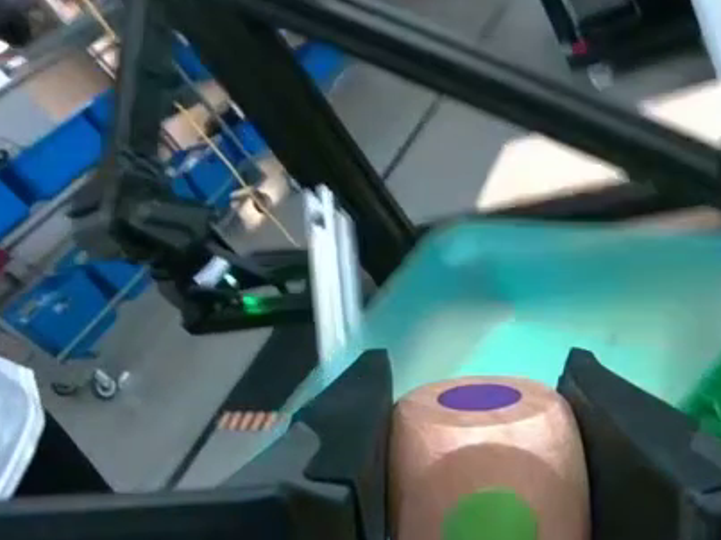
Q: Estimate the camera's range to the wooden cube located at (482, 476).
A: The camera is 2.9 in from the wooden cube located at (482, 476).
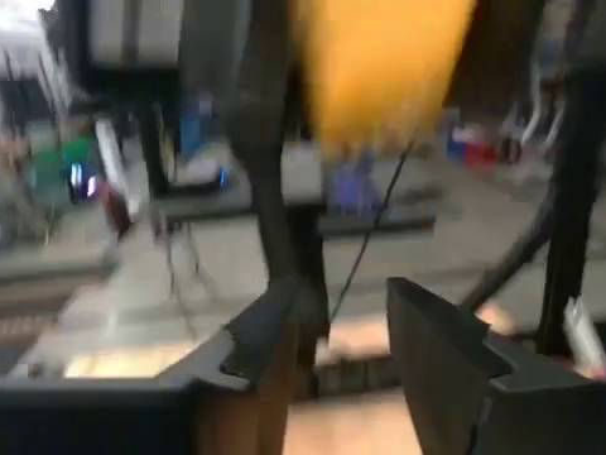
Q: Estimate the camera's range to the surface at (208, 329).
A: The camera is 87.8 in from the surface at (208, 329).
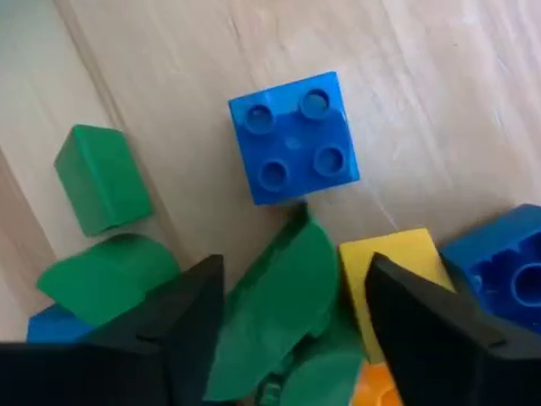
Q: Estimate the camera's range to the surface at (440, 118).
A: The camera is 4.8 in from the surface at (440, 118).
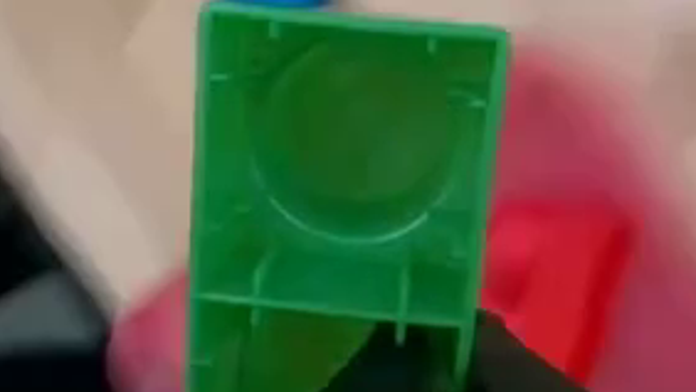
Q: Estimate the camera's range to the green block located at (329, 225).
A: The camera is 3.7 in from the green block located at (329, 225).
